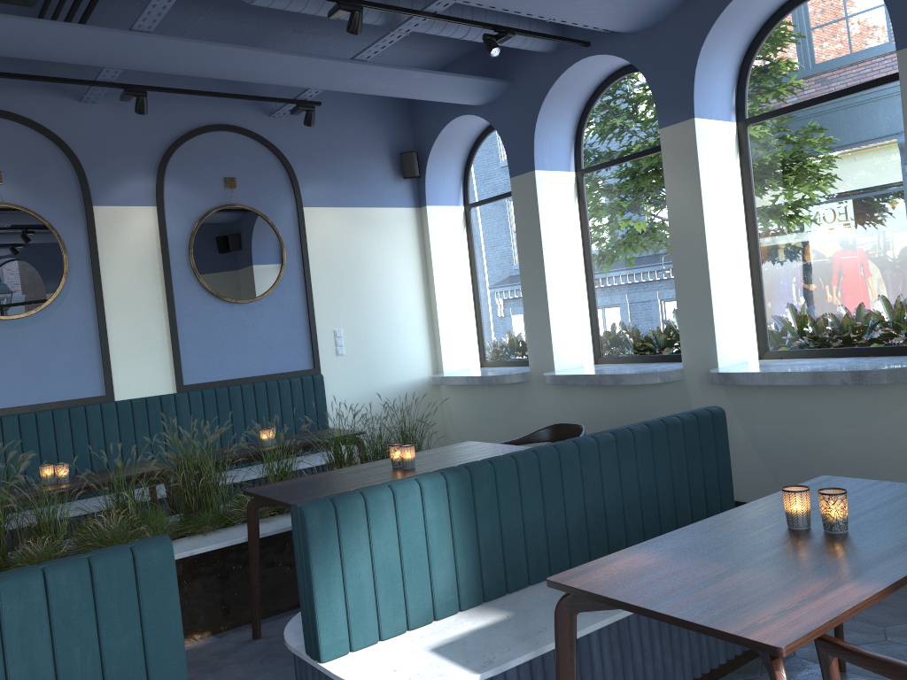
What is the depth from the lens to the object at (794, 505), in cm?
236.4
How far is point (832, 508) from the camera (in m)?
2.250
